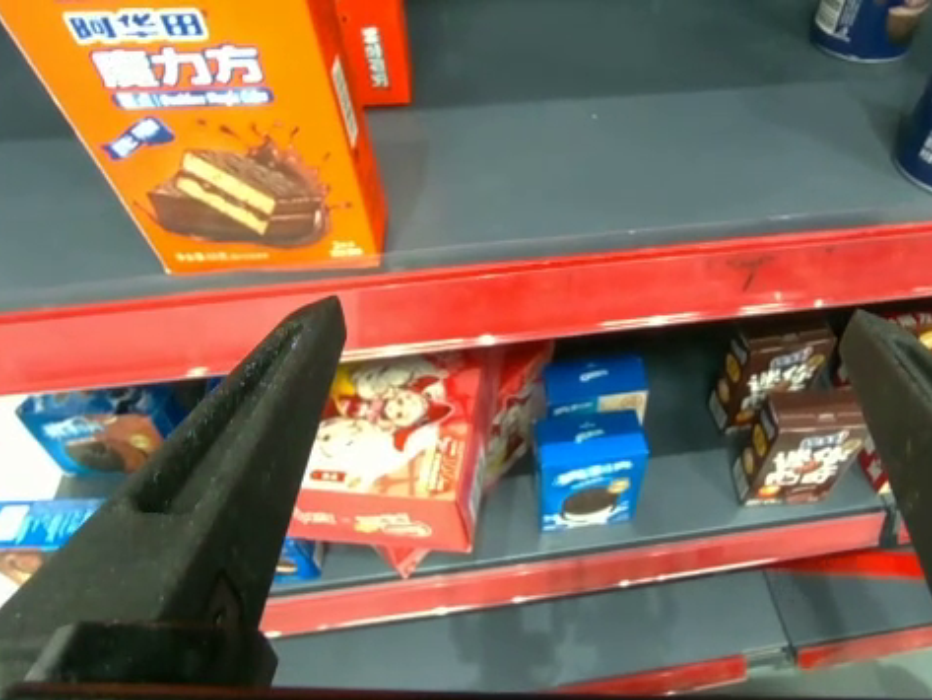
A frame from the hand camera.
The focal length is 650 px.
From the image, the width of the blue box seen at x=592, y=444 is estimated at 0.097 m.
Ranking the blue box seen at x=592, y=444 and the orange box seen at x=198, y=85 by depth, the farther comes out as the blue box.
